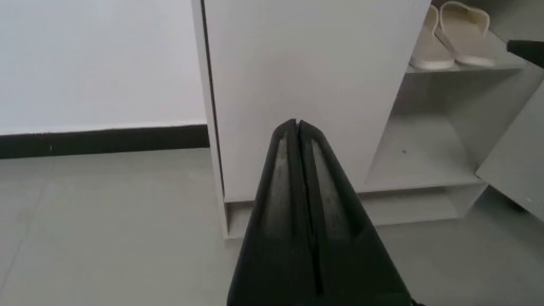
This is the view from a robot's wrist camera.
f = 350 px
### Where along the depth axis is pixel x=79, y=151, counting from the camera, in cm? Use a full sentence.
Pixel x=79, y=151 appears at a camera distance of 80.5 cm.

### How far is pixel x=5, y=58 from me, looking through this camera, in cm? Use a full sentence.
Looking through the camera, pixel x=5, y=58 is about 64.7 cm away.

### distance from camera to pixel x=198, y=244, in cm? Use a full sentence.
Pixel x=198, y=244 has a depth from the camera of 70.6 cm.

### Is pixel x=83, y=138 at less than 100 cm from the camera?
yes

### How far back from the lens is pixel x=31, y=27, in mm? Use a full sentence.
Measured from the camera, pixel x=31, y=27 is 614 mm away.

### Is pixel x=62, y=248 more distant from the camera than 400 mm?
yes

